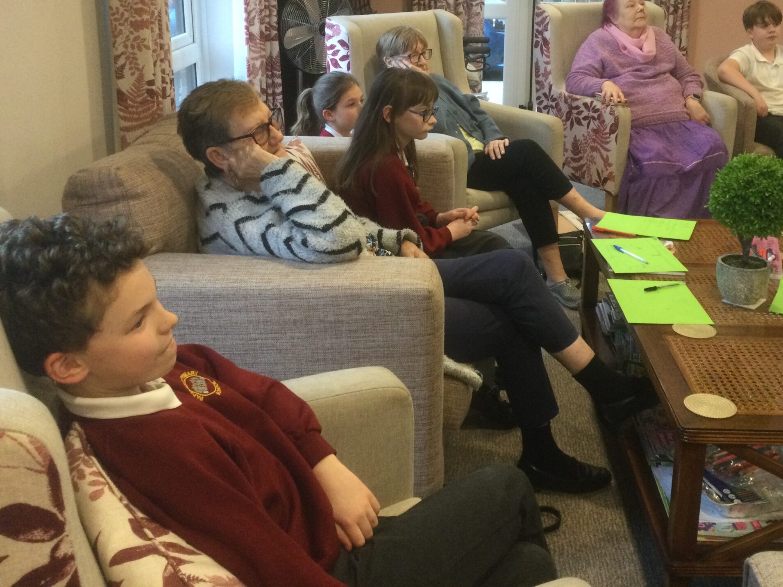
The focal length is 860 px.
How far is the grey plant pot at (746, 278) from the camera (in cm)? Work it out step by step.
Opposite edges: (741, 254), (741, 307)
Actual span ≈ 12.2 cm
Apparent span = 307 - 254 = 53 px
Distance = focal length · actual span / apparent span = 860 · 12.2 / 53 = 198.0 cm
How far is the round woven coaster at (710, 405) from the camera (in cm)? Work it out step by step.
Opposite edges: (683, 400), (736, 411)
Actual span ≈ 9.8 cm
Apparent span = √((736 - 683)² + (411 - 400)²) = 54 px
Distance = focal length · actual span / apparent span = 860 · 9.8 / 54 = 156.1 cm
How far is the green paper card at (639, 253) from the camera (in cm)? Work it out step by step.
Opposite edges: (591, 241), (686, 270)
Actual span ≈ 26.2 cm
Apparent span = √((686 - 591)² + (270 - 241)²) = 99 px
Distance = focal length · actual span / apparent span = 860 · 26.2 / 99 = 227.6 cm
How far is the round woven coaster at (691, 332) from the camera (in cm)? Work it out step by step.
Opposite edges: (673, 330), (716, 331)
Actual span ≈ 9.3 cm
Apparent span = √((716 - 673)² + (331 - 330)²) = 43 px
Distance = focal length · actual span / apparent span = 860 · 9.3 / 43 = 186.0 cm
